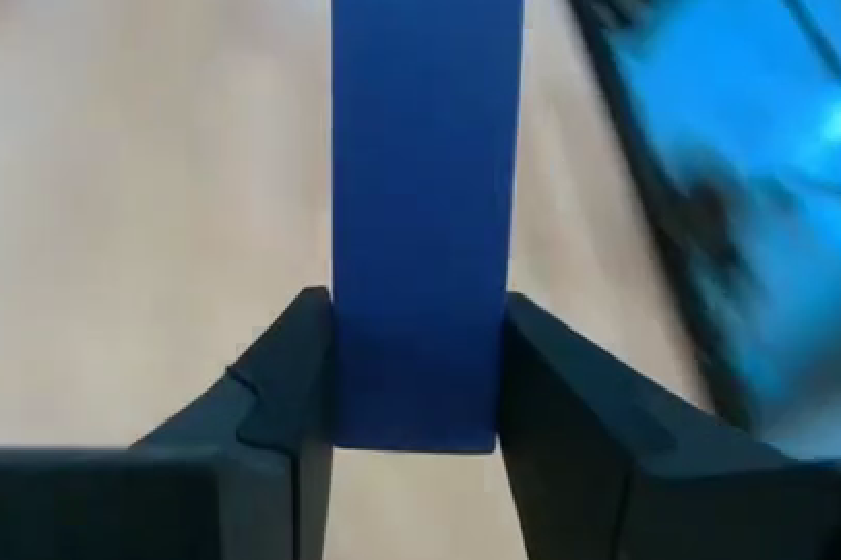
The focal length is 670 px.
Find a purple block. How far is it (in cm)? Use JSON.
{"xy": [418, 172], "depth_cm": 9.3}
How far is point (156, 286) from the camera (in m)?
0.354
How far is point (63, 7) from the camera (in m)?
0.450
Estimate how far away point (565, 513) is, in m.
0.071
